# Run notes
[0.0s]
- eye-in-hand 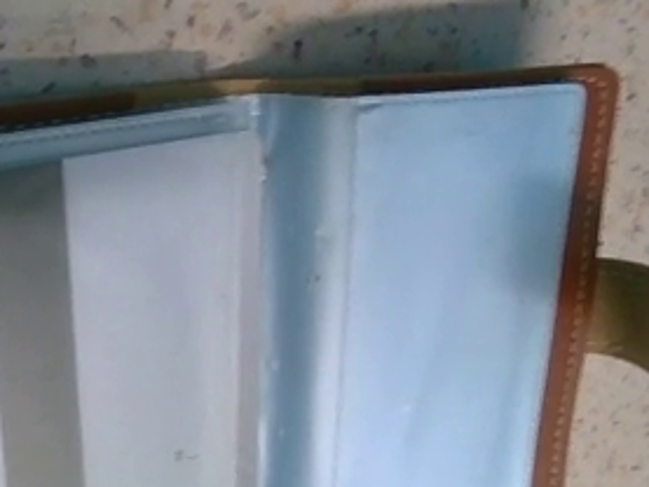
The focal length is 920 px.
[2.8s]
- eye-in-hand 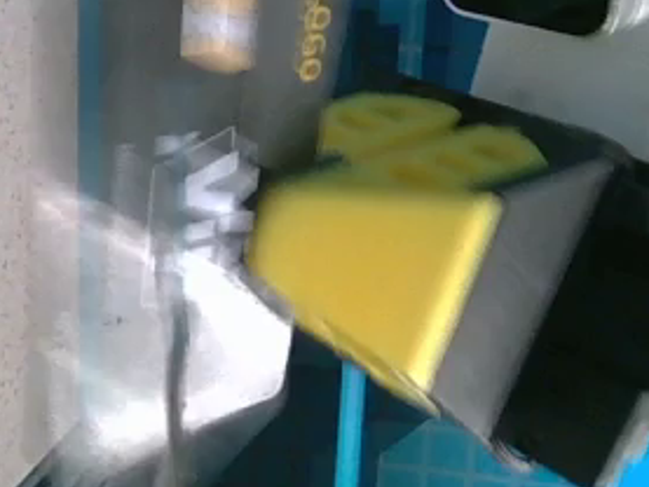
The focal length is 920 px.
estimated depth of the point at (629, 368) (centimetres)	19.4
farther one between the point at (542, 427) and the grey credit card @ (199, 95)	point at (542, 427)
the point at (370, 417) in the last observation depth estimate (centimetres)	76.0
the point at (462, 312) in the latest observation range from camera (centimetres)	16.1
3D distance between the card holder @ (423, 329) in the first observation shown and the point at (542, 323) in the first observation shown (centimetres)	3.1
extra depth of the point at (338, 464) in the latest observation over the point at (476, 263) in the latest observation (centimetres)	61.3
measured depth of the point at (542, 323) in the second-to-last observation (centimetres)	19.2
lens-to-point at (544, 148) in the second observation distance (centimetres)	18.2
